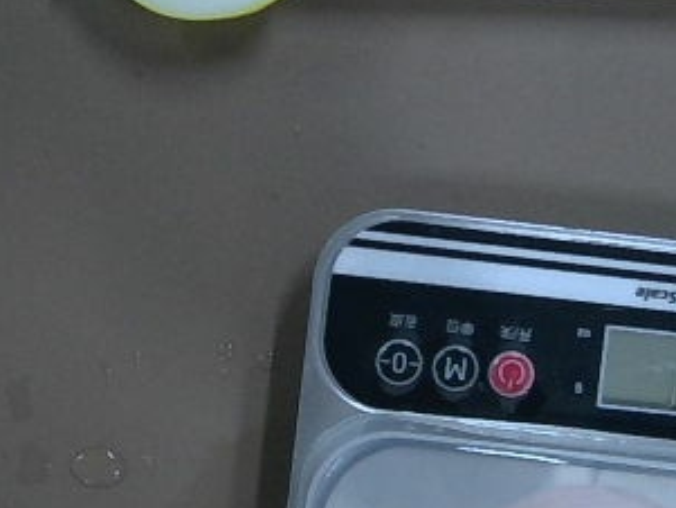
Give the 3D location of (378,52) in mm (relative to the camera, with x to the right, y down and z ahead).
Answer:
(11, -54, 280)

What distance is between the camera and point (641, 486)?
0.832 feet

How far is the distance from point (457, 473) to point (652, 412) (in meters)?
0.06

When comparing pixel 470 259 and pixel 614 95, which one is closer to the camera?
pixel 470 259

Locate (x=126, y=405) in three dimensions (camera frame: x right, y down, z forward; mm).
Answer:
(-56, 40, 281)

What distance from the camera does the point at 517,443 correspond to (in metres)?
0.25

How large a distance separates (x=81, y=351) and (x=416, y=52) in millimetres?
119

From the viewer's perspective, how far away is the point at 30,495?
0.922 feet

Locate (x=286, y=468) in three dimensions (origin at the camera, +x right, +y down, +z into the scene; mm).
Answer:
(-14, 58, 285)

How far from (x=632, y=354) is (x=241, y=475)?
10.9 cm

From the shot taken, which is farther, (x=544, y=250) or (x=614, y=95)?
(x=614, y=95)

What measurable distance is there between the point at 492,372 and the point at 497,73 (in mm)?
81

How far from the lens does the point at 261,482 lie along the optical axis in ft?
0.93

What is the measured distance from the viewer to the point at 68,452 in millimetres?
281

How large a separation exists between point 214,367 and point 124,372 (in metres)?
0.02

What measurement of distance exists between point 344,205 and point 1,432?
109 millimetres

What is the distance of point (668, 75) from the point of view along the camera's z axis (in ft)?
0.94

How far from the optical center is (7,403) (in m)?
0.28

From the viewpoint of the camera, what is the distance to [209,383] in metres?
0.28

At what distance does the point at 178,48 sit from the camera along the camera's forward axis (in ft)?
0.91
